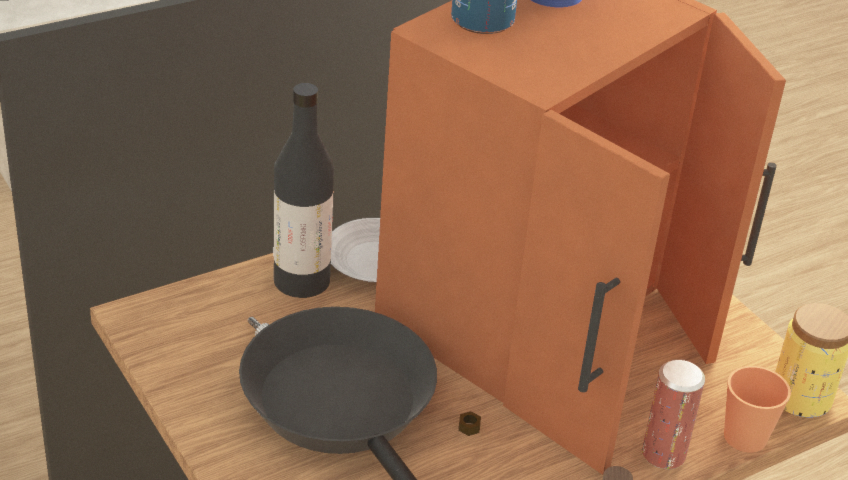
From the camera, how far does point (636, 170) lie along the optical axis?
149.1 cm

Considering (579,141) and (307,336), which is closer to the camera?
(579,141)

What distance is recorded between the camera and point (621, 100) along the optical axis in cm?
190.6

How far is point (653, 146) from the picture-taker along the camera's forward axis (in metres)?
1.90

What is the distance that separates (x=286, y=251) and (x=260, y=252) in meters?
0.47

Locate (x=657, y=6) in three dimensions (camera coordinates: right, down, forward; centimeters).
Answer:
(28.0, -28.0, 176.2)

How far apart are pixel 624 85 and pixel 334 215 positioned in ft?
2.25

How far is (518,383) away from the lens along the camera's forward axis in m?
1.77

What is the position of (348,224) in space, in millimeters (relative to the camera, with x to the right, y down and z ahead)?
(-106, -22, 2054)

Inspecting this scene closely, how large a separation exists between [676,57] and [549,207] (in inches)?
13.11

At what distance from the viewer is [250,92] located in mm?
2187

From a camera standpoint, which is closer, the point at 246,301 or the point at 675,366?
the point at 675,366

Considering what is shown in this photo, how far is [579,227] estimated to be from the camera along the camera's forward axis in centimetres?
158.5

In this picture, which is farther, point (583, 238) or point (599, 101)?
point (599, 101)

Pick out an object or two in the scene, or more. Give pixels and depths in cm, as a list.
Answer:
- cup (753,406): 172.2 cm
- nut (469,427): 176.3 cm

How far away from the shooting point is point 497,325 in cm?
176.4

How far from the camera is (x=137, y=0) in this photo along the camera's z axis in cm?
327.1

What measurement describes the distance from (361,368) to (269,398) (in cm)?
12.6
